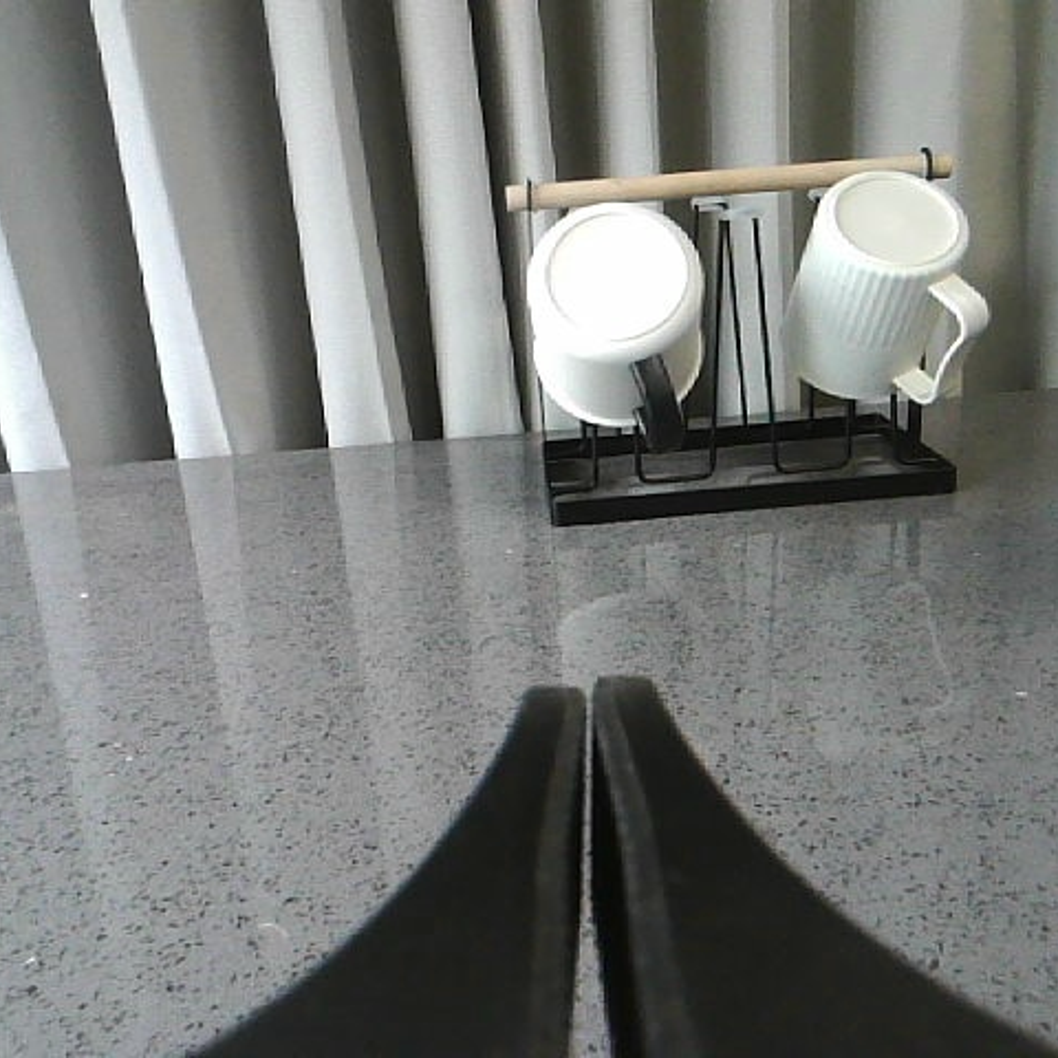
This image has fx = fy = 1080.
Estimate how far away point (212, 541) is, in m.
0.60
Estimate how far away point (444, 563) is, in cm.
54.3
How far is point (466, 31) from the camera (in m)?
0.70
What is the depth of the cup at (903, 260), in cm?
55.2
